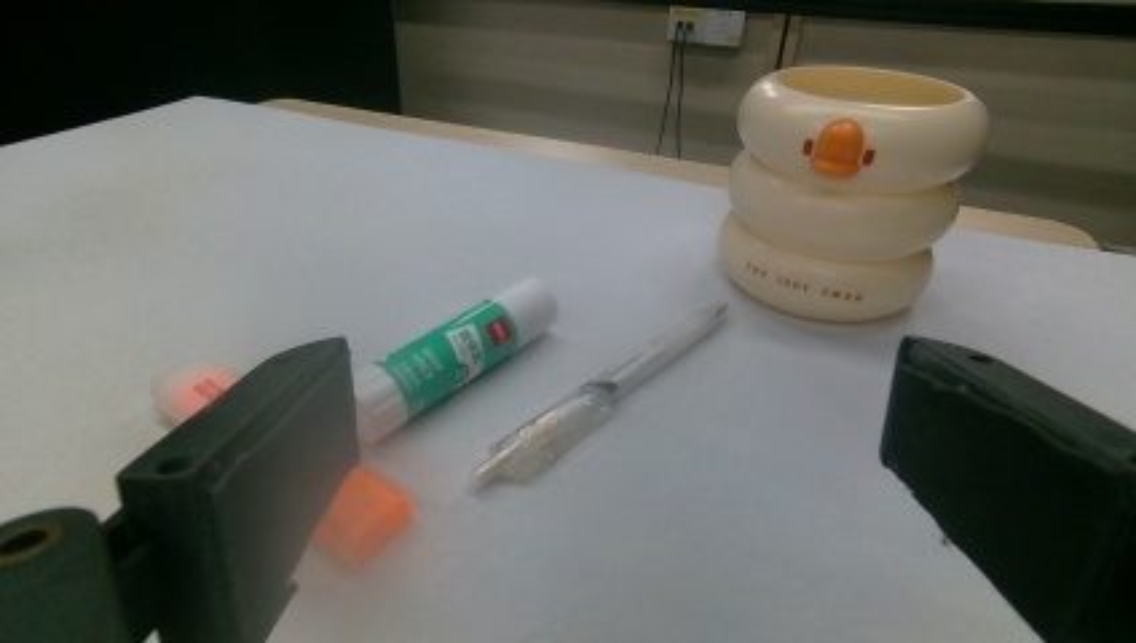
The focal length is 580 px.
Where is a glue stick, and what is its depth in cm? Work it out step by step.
Position in the image: (456, 352)
Edges: (435, 329), (465, 383)
Span in pixels = √((465 - 435)² + (383 - 329)²) = 62 px
True span ≈ 2.4 cm
Depth = focal length × true span / span in pixels = 580 × 2.4 / 62 = 22.5 cm
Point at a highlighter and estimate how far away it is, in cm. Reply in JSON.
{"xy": [355, 515], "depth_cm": 16.9}
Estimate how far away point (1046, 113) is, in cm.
119.0
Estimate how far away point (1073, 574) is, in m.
0.062
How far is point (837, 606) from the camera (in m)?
0.161
